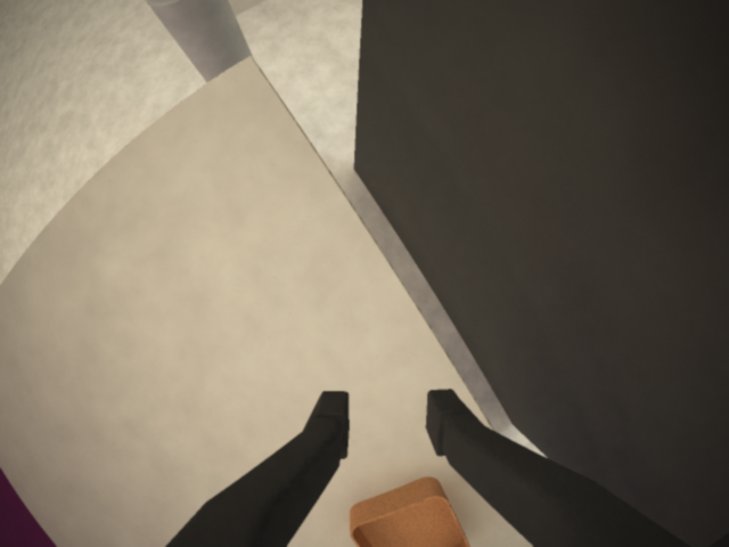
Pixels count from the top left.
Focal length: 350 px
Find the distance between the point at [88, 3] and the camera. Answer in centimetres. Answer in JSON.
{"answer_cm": 95.1}
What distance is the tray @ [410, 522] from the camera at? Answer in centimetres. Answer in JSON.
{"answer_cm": 30.0}
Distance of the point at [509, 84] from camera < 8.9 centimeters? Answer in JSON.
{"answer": false}
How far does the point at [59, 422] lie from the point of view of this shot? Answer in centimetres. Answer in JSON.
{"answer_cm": 28.5}
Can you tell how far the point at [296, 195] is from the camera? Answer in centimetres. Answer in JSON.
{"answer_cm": 29.5}
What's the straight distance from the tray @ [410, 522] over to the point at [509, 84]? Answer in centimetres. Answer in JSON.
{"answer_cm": 40.9}
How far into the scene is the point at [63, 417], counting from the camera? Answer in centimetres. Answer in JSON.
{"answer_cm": 28.5}
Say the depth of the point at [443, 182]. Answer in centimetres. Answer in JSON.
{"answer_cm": 46.3}
